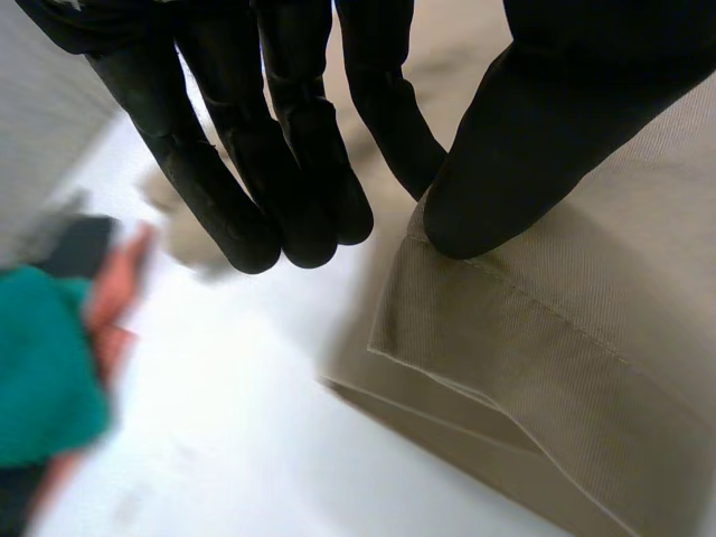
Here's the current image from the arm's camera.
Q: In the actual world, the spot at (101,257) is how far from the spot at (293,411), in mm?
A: about 304mm
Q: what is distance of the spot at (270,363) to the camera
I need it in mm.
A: about 260mm
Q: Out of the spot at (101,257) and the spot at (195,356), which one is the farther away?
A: the spot at (101,257)
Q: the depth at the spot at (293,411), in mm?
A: about 236mm
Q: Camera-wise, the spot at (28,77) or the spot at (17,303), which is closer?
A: the spot at (17,303)
